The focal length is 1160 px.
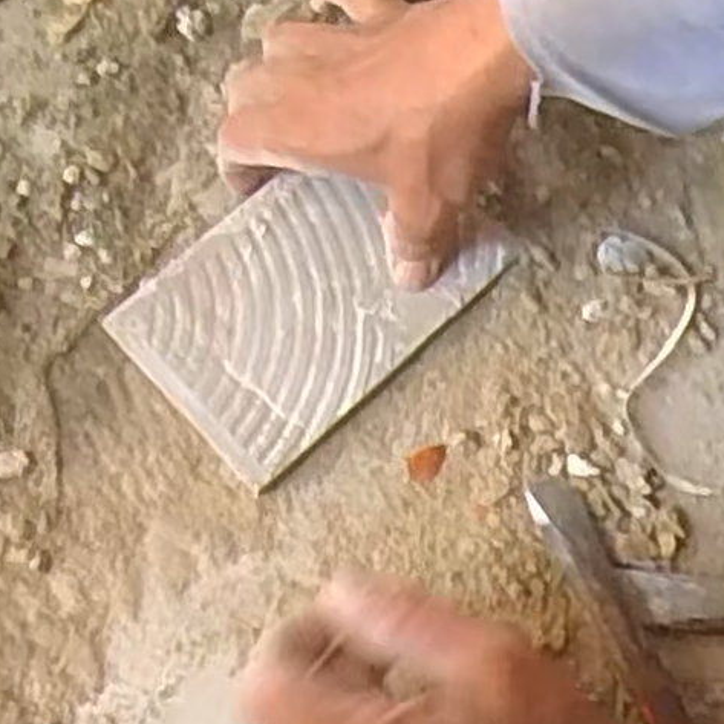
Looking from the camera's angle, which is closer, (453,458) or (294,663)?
(294,663)

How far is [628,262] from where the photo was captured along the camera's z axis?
0.478 metres

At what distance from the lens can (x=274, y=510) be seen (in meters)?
0.457

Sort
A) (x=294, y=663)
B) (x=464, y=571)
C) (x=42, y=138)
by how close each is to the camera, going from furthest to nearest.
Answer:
1. (x=42, y=138)
2. (x=464, y=571)
3. (x=294, y=663)

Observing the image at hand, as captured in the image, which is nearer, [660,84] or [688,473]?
[660,84]

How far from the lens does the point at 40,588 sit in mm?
449

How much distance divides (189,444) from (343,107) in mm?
149

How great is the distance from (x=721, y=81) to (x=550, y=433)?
0.497ft

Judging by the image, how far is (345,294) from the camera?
47.5 cm

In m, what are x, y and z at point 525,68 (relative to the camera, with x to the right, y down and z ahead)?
(0.052, -0.094, 0.368)

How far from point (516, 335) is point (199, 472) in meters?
0.140

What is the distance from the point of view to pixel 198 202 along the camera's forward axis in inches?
19.69

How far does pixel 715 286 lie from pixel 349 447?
16.5 centimetres

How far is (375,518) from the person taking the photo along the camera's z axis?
45.6 cm

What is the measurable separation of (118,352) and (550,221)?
0.620ft

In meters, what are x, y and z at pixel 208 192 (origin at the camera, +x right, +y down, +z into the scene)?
(-0.066, -0.074, 0.501)

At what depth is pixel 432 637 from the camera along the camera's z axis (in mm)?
356

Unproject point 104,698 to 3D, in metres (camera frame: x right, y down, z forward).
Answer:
(-0.096, 0.126, 0.437)

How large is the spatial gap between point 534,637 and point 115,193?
253 mm

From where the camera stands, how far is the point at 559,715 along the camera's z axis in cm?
34.5

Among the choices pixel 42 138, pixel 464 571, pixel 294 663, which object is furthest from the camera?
pixel 42 138

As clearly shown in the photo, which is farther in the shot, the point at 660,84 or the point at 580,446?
the point at 580,446

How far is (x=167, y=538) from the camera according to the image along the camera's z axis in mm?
455
